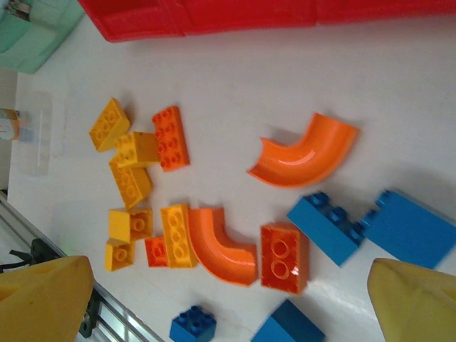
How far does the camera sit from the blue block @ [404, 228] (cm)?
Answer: about 15.6 cm
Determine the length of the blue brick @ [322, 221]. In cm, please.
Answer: about 4.5 cm
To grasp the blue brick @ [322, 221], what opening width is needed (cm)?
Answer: about 3.1 cm
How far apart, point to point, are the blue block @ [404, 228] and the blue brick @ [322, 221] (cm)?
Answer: about 4.6 cm
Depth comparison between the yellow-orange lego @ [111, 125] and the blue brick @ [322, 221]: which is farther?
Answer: the yellow-orange lego
